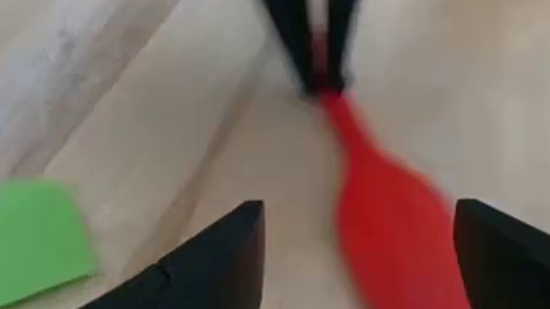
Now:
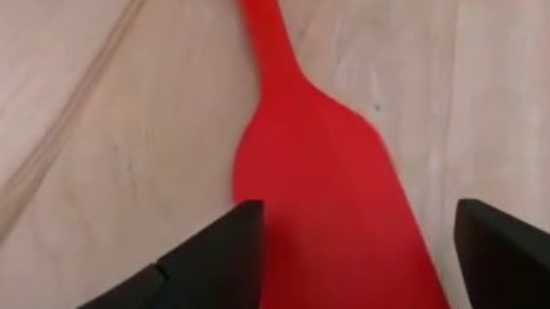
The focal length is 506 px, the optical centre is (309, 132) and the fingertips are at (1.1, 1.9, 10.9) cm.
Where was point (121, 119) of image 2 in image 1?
[243, 177]
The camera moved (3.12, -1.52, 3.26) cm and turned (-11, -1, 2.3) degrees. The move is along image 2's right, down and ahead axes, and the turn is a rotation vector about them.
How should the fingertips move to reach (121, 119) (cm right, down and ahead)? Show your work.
In image 1: (243, 177)
Lens distortion: small
With the camera's turn undone = (243, 177) rotated by (11, 1, -2.3) degrees = (252, 82)
Disparity in x = 252 − 121 = 131 px
Pixels from centre = 252 − 309 = -57 px
Depth = (focal length × move right − pixels from centre × move ahead) ÷ disparity = (506 × 3.12 − (-57) × 3.26) ÷ 131 = (1578.72 − (-185.82)) ÷ 131 = 1764.54 ÷ 131 = 13.5 cm
Right of the camera = (x − centre x) × depth ÷ focal length = (121 − 309) × 13.5 ÷ 506 = -5.0 cm
Down from the camera = (y − centre y) × depth ÷ focal length = (119 − 132) × 13.5 ÷ 506 = -0.3 cm
From the fingertips = (right, down, depth) − fingertips = (-5.0, -0.3, 13.5) − (1.1, 1.9, 10.9) = (-6.1, -2.2, 2.6) cm
Between the fingers? no
